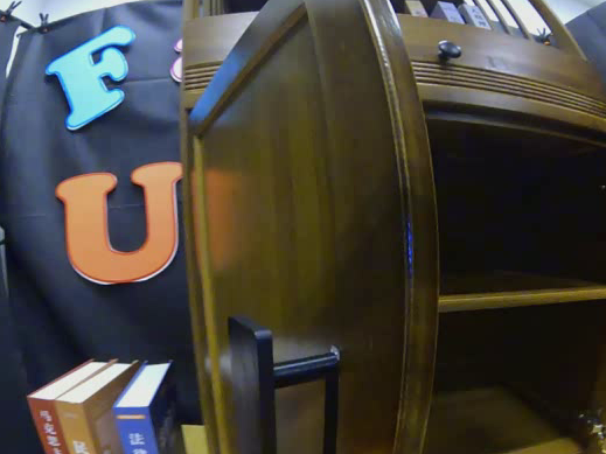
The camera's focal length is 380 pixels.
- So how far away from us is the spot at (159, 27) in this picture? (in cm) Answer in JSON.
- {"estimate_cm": 81.8}
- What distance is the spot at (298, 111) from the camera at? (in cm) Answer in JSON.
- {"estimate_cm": 17.8}
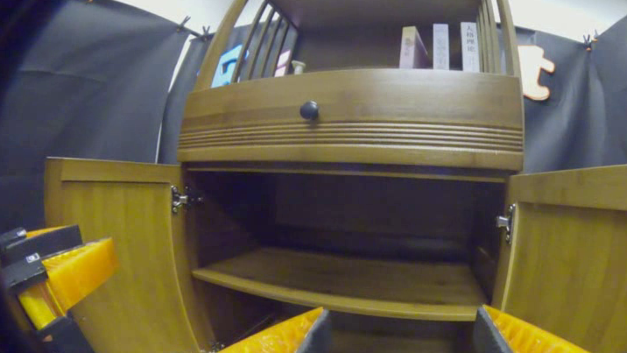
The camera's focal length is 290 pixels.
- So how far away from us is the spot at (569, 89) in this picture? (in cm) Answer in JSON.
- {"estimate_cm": 66.7}
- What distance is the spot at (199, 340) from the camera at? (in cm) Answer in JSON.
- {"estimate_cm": 43.7}
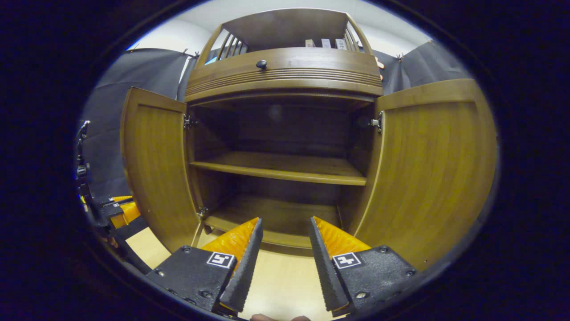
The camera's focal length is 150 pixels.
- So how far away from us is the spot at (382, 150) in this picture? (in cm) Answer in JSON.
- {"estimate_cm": 23.5}
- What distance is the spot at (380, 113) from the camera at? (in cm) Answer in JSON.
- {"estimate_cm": 22.3}
